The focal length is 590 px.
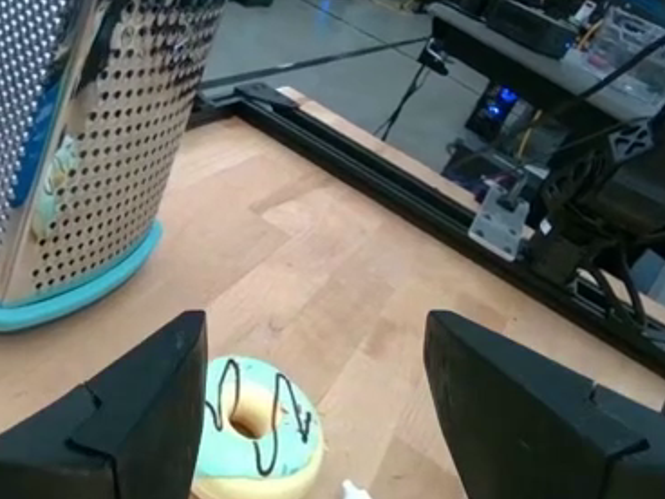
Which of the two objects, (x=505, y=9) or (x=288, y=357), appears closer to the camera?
(x=288, y=357)

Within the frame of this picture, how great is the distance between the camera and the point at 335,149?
2.075ft

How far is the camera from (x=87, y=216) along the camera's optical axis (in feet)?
0.912

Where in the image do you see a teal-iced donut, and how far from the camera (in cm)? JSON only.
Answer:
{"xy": [253, 429], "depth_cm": 29.0}

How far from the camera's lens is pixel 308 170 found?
1.996 ft

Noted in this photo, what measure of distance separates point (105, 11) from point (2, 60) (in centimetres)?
5.0

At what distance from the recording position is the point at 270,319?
39.5 centimetres

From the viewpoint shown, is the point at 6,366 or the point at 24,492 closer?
the point at 24,492

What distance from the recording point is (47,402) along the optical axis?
271mm

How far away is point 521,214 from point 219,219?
0.378 m

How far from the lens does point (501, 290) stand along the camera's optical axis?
1.896 feet

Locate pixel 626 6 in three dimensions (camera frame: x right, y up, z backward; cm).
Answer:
(51.2, 42.9, -107.7)

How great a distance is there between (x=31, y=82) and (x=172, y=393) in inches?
7.51

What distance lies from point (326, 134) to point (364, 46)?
183.10 inches

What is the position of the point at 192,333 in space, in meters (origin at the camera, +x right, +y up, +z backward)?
(-0.023, -0.013, -0.092)

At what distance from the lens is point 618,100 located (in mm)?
916

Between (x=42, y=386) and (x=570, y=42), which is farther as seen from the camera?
(x=570, y=42)

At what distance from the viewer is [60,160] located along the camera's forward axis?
23.7 centimetres
